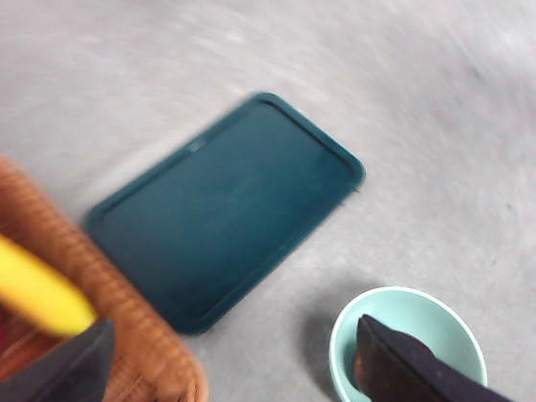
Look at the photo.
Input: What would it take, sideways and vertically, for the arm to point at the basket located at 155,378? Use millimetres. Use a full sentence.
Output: The end effector points straight at the basket located at 155,378 after shifting 65 millimetres left and 160 millimetres down.
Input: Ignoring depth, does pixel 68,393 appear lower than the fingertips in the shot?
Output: Yes.
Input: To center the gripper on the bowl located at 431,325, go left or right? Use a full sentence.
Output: For alignment with the bowl located at 431,325, the direction of travel is right.
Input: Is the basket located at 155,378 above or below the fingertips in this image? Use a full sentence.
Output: The basket located at 155,378 appears below the fingertips in the image.
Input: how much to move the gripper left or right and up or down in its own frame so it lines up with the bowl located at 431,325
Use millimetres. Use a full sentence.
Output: To line the gripper up with the bowl located at 431,325 in its own frame, it should move 163 millimetres right and 138 millimetres down.
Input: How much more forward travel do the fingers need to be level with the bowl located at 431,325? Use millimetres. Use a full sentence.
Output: The forward offset of the bowl located at 431,325 from the gripper's fingertips along the tool axis is 211 millimetres.
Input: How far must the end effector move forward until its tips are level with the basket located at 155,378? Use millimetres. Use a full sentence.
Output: Only counting the approach direction, the basket located at 155,378 is forward of the fingertip plane by 170 millimetres.
